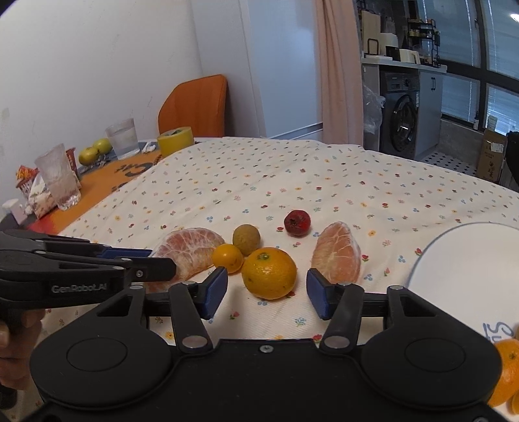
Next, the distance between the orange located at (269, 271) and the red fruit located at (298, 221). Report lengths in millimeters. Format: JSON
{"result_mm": 72}
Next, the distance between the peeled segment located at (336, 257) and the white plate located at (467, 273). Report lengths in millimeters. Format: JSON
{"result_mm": 111}
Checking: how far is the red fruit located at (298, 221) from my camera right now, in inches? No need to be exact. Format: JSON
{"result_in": 9}
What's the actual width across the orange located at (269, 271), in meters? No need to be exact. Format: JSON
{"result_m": 0.04}
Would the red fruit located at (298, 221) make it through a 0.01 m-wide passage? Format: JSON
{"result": false}
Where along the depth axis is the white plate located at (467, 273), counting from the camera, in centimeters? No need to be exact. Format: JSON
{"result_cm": 13}
